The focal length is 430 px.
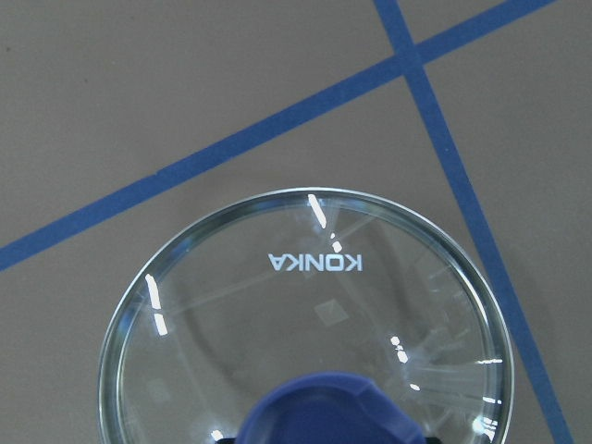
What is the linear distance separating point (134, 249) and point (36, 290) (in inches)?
2.11

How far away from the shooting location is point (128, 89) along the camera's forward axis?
200 millimetres

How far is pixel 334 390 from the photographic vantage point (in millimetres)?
162

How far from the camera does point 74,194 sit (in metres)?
0.21

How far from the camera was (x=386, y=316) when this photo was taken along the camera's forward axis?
20.6 centimetres

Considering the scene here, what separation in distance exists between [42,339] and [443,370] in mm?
201

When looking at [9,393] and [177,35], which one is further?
[9,393]

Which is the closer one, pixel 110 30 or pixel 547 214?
pixel 110 30

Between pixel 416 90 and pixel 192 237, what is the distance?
127 mm

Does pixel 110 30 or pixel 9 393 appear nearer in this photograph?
pixel 110 30

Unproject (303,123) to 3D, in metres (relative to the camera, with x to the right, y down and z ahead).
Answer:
(0.004, -0.048, 0.206)

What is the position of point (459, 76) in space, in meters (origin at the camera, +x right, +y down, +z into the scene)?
(0.079, -0.071, 0.207)

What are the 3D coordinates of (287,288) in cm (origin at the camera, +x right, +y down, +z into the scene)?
(-0.4, 3.1, 20.5)

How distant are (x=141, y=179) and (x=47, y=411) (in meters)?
0.13

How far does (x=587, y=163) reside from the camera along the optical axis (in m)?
0.22

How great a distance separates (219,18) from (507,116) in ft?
0.48

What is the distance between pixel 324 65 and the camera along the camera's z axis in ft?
0.67

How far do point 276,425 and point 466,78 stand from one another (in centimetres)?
17.6

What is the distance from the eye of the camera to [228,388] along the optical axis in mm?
210

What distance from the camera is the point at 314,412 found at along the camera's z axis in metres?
0.15

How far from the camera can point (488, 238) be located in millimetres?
220
